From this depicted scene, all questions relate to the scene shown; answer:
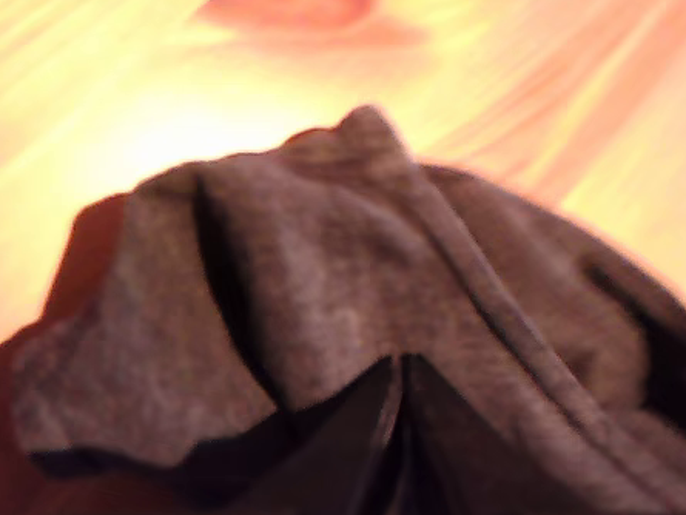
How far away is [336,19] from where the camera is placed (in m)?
0.16

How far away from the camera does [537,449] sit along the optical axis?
6.13 inches

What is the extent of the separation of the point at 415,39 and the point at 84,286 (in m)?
0.09

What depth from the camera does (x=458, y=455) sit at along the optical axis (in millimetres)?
92

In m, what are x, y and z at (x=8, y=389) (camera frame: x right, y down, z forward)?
(-0.061, 0.024, 0.134)

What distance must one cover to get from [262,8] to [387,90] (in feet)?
0.11

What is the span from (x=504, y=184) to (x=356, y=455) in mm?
102

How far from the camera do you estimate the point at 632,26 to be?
0.19 m

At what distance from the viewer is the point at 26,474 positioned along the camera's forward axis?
13.5 centimetres

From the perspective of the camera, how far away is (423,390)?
0.370 ft

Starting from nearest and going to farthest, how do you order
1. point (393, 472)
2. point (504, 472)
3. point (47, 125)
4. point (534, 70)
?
point (504, 472)
point (393, 472)
point (47, 125)
point (534, 70)

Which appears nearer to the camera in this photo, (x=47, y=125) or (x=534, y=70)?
(x=47, y=125)

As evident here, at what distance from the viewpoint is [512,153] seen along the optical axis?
0.18 m

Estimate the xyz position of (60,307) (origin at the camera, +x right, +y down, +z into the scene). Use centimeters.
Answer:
(-5.4, 0.9, 13.8)

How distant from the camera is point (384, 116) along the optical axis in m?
0.16

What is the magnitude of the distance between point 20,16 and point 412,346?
101 mm

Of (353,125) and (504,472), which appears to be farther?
(353,125)

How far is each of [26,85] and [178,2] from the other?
3.5 cm

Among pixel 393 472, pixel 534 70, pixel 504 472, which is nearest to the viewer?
pixel 504 472

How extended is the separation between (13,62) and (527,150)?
119 millimetres

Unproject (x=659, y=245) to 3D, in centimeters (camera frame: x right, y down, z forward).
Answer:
(9.0, -0.3, 19.4)

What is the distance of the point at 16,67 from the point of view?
0.14 m

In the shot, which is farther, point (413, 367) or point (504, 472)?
point (413, 367)
